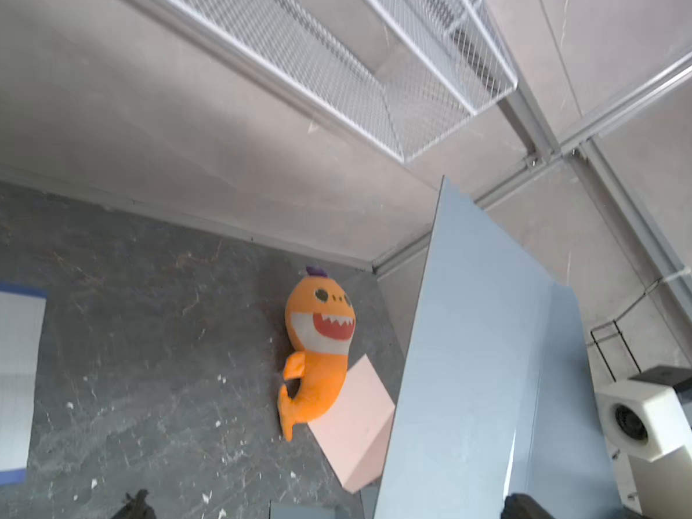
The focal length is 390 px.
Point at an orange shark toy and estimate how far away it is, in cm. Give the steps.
Location: (320, 316)
Endpoints: (312, 419), (324, 271)
Span in pixels = sqrt((324 - 312)^2 + (419 - 271)^2) = 148 px
Physical span ≈ 20.5 cm
Distance = focal length * physical span / span in pixels = 390 * 20.5 / 148 = 54.0 cm
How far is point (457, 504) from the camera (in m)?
0.16
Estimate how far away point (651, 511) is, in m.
0.21
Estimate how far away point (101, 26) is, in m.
0.35
